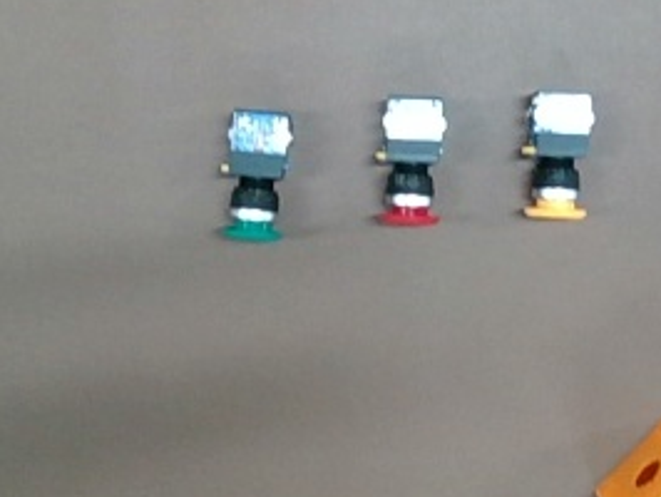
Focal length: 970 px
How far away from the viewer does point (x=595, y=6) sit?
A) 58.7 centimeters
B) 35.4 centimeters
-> A) 58.7 centimeters
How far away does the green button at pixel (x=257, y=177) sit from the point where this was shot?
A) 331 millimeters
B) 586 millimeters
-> B) 586 millimeters
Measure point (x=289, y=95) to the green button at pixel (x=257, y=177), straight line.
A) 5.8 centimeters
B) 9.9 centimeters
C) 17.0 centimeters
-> A) 5.8 centimeters
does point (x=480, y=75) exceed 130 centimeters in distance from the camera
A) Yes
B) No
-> B) No
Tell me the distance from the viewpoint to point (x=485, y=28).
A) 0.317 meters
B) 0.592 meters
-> B) 0.592 meters
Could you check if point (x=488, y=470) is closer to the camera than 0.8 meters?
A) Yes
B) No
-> A) Yes
